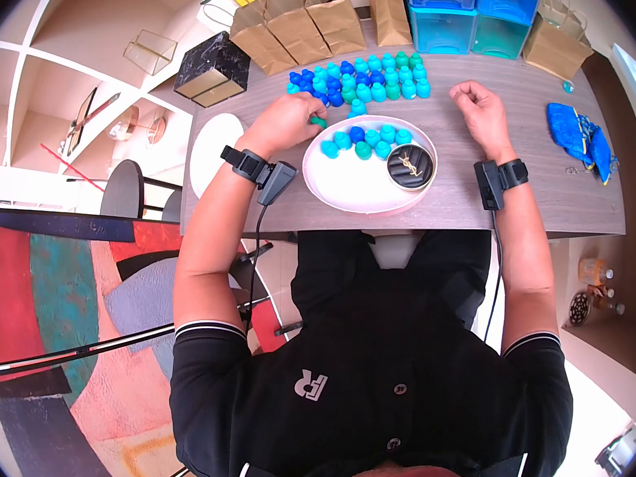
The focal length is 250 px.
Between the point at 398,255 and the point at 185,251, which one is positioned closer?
the point at 185,251

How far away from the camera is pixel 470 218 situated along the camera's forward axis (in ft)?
1.130

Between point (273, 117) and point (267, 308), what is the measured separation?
0.945 metres

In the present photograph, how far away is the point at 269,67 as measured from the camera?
0.456 meters

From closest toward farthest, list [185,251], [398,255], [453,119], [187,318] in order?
[187,318] → [185,251] → [453,119] → [398,255]

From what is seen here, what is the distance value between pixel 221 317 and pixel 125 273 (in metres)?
0.535

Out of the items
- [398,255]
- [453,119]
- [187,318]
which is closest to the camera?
[187,318]

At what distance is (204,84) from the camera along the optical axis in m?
0.440

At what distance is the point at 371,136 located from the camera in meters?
0.364

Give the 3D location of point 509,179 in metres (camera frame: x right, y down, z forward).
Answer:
(0.272, -0.086, 0.272)

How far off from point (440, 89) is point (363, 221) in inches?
11.34

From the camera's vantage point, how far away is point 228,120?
46.7cm

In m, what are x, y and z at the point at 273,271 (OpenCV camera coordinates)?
(-0.213, 0.158, 1.195)

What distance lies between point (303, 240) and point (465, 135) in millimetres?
438

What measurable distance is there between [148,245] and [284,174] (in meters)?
0.638

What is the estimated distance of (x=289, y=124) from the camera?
0.326m

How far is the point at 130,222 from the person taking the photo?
671 mm

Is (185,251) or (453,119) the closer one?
(185,251)

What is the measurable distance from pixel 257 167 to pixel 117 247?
23.17 inches

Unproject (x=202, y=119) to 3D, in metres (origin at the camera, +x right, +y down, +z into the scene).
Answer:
(-0.294, -0.310, 0.546)

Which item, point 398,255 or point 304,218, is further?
point 398,255

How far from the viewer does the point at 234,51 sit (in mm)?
439

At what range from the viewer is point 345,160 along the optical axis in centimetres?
41.8
